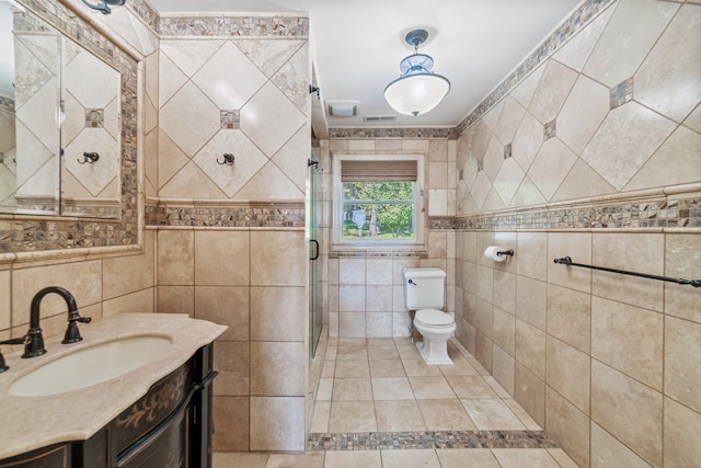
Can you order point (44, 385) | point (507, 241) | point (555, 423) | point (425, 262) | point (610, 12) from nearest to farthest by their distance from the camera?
1. point (44, 385)
2. point (610, 12)
3. point (555, 423)
4. point (507, 241)
5. point (425, 262)

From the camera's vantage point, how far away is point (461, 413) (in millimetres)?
1697

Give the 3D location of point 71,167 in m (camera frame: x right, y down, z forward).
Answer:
(-1.08, -0.26, 1.02)

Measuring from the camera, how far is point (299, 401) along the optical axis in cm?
142

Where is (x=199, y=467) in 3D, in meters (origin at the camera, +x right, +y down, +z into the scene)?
(-0.51, 0.80, 0.90)

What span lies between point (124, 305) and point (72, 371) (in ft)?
1.40

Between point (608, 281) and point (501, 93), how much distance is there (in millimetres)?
1523

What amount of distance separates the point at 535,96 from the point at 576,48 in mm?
307

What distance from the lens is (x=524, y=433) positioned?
1.54m

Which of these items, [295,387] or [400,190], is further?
[400,190]

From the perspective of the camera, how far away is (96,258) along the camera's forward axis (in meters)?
1.10

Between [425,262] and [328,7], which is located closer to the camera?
[328,7]

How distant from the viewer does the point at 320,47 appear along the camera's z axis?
1.63 metres

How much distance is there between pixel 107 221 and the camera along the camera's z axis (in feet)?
3.82

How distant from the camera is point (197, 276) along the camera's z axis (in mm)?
1433

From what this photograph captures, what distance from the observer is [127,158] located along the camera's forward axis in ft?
4.15

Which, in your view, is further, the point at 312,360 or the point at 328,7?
the point at 312,360

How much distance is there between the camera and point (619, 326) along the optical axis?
1152 mm

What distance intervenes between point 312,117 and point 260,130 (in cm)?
100

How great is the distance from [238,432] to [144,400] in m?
1.00

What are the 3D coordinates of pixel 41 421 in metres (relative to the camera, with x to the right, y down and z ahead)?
(-0.61, 0.37, 0.52)

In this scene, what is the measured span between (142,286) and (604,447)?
2.33m

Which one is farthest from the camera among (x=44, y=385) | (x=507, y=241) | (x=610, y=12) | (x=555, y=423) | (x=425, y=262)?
(x=425, y=262)
